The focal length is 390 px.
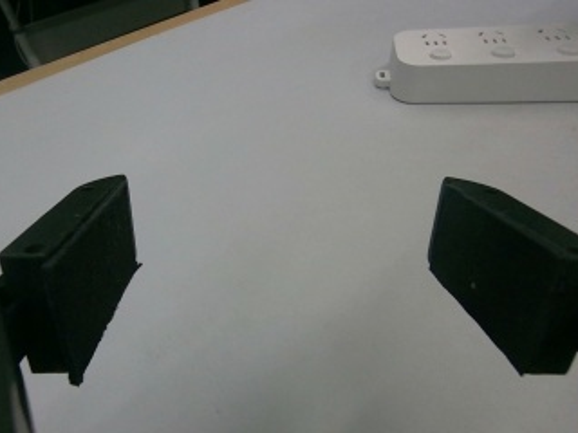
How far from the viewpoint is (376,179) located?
25.6cm

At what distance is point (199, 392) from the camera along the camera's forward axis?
16.3cm

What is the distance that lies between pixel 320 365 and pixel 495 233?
106 millimetres

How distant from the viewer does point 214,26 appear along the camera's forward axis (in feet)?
1.637

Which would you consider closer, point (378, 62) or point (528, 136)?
point (528, 136)

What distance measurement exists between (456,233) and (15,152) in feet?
1.161

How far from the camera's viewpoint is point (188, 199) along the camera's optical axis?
0.835ft

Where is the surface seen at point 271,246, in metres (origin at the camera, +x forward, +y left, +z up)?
(0.220, 0.010, -0.017)

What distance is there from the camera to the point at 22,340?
0.068 meters

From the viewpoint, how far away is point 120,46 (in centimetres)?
47.8

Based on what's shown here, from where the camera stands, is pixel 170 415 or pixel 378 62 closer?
pixel 170 415

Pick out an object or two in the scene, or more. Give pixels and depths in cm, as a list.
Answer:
- strip (504, 62): 29.0 cm

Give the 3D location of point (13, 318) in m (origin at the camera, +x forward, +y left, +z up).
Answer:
(0.065, 0.049, -0.018)

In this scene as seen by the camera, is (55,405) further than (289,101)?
No

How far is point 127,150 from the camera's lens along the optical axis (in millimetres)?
303

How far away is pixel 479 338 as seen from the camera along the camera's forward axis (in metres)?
0.175

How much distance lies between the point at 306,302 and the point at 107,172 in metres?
0.187

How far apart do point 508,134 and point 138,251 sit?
0.843 ft
